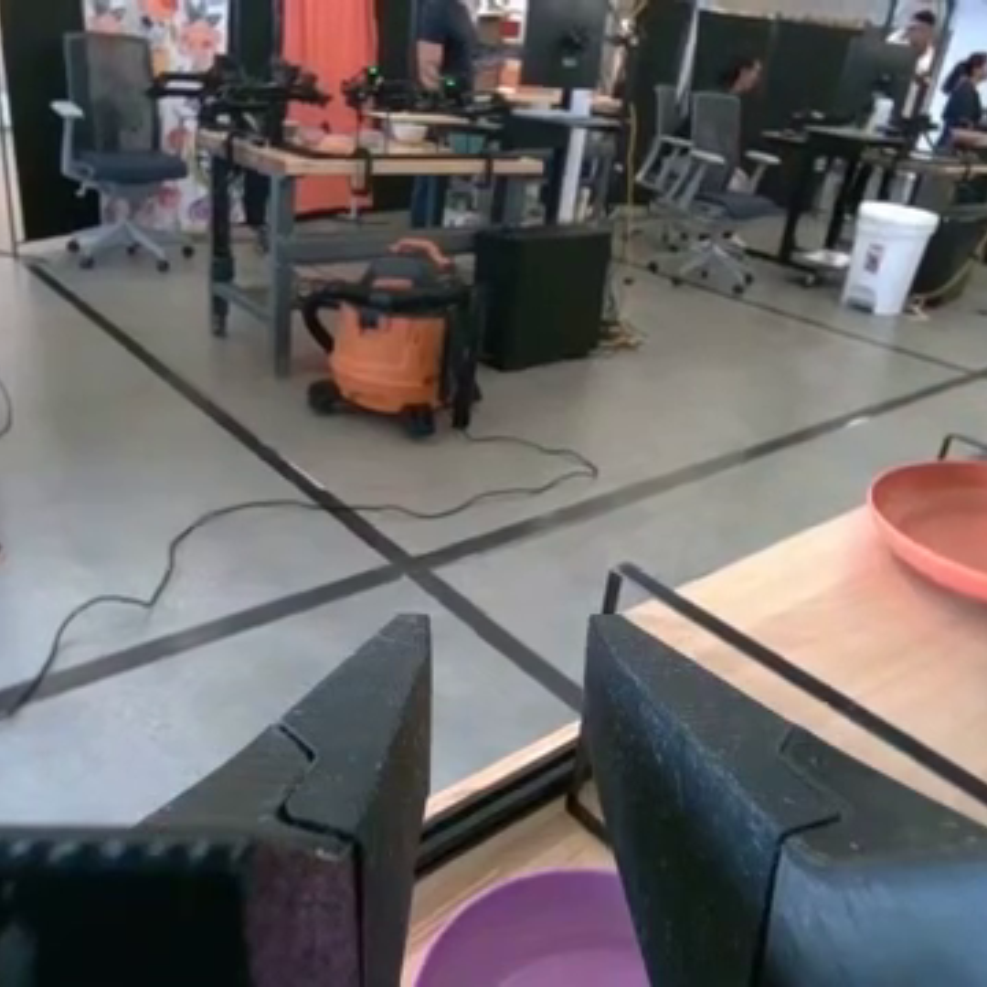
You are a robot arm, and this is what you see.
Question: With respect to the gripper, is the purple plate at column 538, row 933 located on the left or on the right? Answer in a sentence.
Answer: Aligning the TCP with the purple plate at column 538, row 933 requires a shift to the right.

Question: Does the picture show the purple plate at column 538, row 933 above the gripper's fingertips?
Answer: No.

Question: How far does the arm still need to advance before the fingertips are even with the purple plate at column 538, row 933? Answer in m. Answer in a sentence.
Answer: The forward distance from the fingertips along the gripper's axis to the purple plate at column 538, row 933 is 0.257 meters.

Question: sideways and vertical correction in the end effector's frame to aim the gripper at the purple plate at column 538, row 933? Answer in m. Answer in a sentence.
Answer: To center the purple plate at column 538, row 933 on the tool axis, the gripper moves 0.040 meters to the right and 0.310 meters down.

